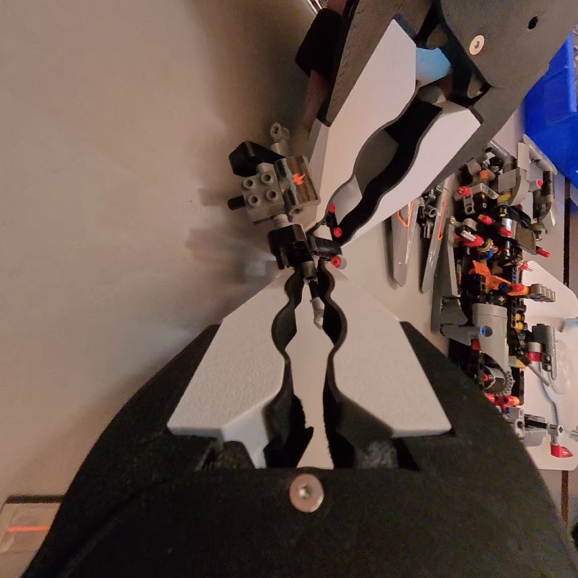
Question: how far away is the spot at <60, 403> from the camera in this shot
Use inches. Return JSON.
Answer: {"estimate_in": 4.8}

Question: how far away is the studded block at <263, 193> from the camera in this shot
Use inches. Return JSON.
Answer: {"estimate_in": 5.0}

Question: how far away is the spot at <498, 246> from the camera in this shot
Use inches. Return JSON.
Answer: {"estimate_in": 9.4}

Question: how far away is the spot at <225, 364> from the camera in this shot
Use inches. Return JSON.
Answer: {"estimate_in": 3.1}

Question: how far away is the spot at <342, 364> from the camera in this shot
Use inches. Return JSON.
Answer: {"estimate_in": 3.1}

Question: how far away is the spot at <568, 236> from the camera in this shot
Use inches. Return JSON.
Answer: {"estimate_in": 15.4}

